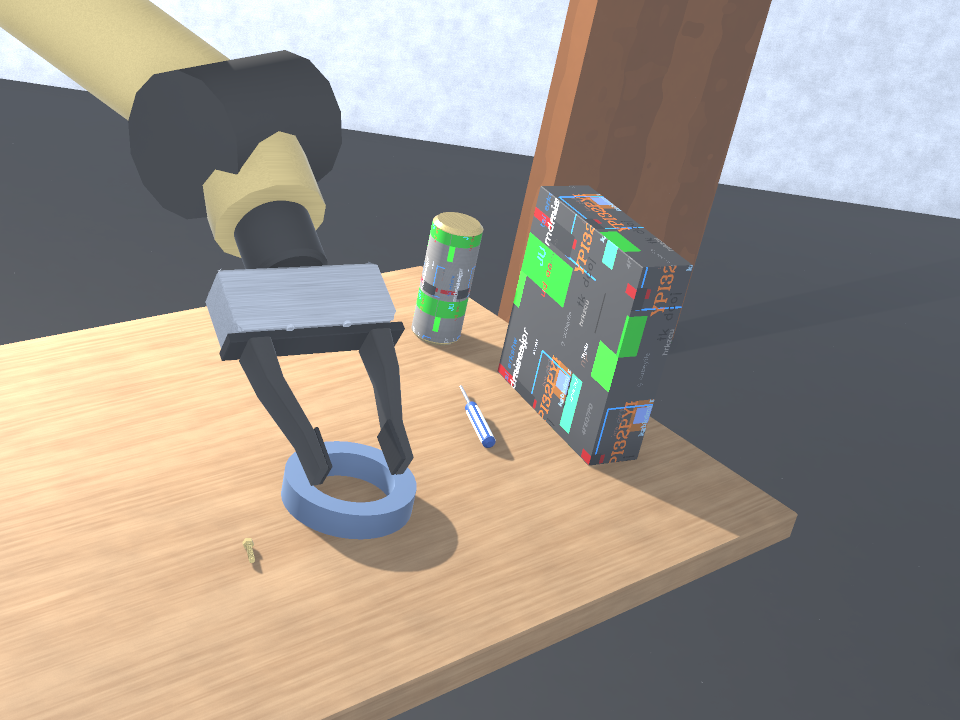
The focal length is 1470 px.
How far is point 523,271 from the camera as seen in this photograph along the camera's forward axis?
1470 mm

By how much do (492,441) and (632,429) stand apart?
0.135 m

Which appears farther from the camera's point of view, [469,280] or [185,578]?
[469,280]

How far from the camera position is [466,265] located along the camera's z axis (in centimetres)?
151.3

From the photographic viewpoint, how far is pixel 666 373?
3460 mm

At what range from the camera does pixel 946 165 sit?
4.836 m

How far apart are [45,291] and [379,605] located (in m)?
2.265

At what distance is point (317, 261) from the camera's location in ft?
2.698

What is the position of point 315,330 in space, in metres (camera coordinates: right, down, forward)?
(-0.089, -0.016, 0.799)

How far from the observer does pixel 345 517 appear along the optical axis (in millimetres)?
1204

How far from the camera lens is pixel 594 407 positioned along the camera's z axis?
137.9cm

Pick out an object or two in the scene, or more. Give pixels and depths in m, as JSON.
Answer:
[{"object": "can", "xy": [447, 278], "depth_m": 1.514}, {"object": "box", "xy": [592, 322], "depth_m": 1.372}]

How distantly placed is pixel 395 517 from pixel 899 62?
3841 millimetres

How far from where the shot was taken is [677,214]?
11.089ft

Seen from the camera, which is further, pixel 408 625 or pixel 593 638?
pixel 593 638

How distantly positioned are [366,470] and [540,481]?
0.168 metres

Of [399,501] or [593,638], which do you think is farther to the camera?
[593,638]

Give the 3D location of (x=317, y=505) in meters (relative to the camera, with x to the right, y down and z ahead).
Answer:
(-0.133, 0.119, 1.205)
